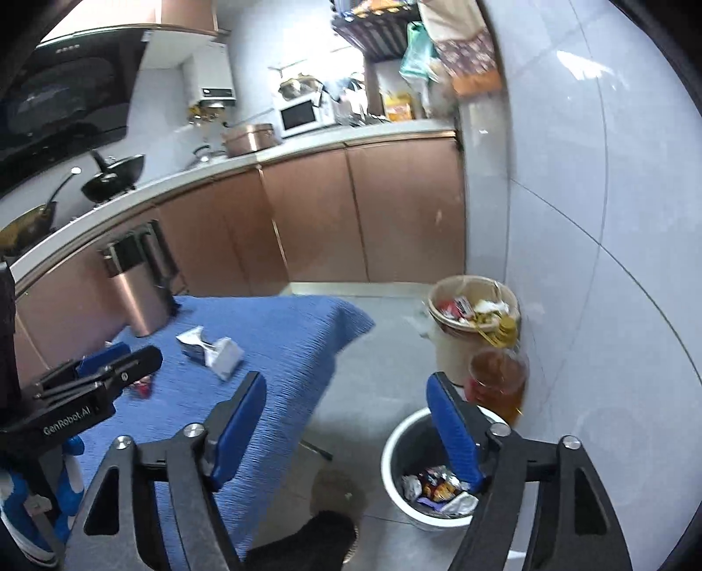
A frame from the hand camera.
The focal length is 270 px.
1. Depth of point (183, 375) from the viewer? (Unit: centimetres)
Depth: 37.7 centimetres.
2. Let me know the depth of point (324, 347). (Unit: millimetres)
I'd say 413 millimetres.
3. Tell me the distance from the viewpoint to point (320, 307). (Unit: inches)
It's roughly 18.8 inches from the lens.
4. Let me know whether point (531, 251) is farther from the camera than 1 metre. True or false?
false
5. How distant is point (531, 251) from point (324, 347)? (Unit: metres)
Around 0.548 metres.
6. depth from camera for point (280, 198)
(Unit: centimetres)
It's 119.7 centimetres away.
